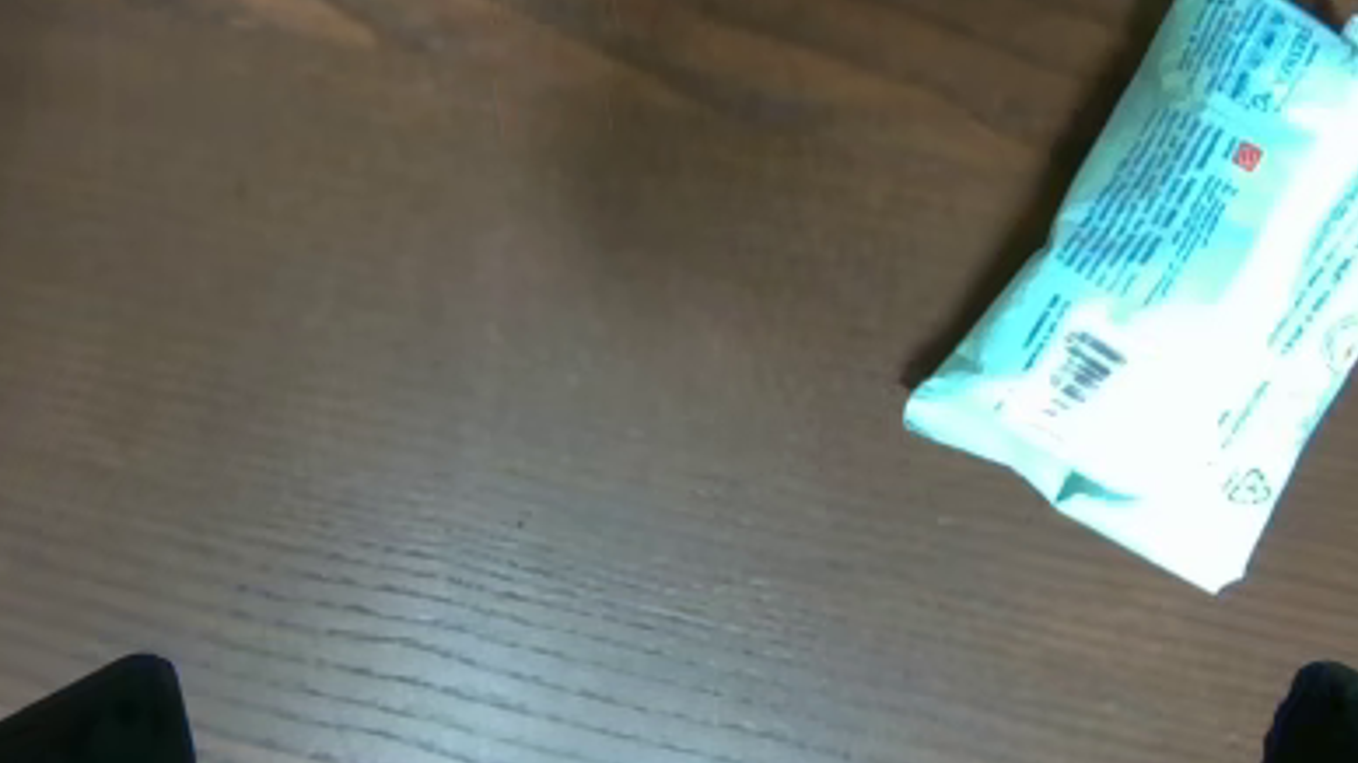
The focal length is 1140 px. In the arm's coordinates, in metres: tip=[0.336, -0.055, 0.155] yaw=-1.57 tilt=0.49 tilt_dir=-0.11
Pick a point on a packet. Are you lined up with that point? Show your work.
Packet: pixel (1146, 372)
Spot straight below the gripper: (673, 491)
Offset right in the image: about 0.099 m
Offset up in the image: about 0.029 m
Image right, in the arm's axes = (cos(yaw), sin(yaw)) = (cos(-1.57), sin(-1.57)) = (0.001, -1.000)
Image up, in the arm's axes = (-sin(yaw), cos(yaw)) = (1.000, 0.001)
Move = offset right * image right + offset up * image up = 0.099 * (0.001, -1.000) + 0.029 * (1.000, 0.001) = (0.029, -0.099) m
New position = tip + move = (0.336, -0.055) + (0.029, -0.099) = (0.365, -0.154) m
Distance to move = sqrt(0.029^2 + (-0.099)^2) = 0.103 m
Lined up (within 0.02 m)? 0.103 >= 0.02, so no
